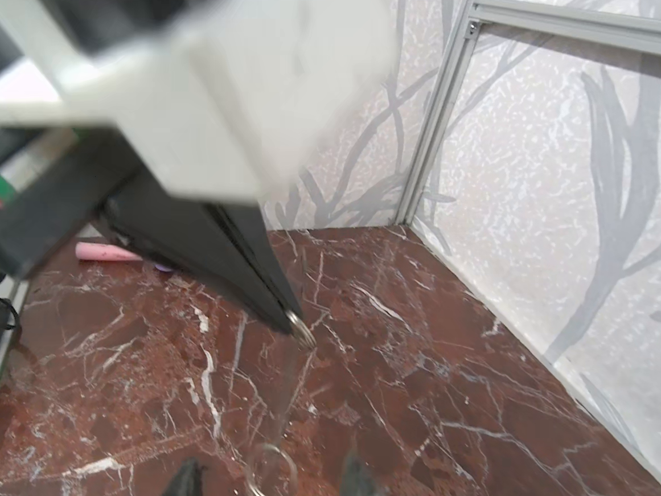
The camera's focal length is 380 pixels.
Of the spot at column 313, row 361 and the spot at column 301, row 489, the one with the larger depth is the spot at column 313, row 361.
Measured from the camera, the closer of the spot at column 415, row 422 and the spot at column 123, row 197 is the spot at column 123, row 197.
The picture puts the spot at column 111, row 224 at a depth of 4 in.
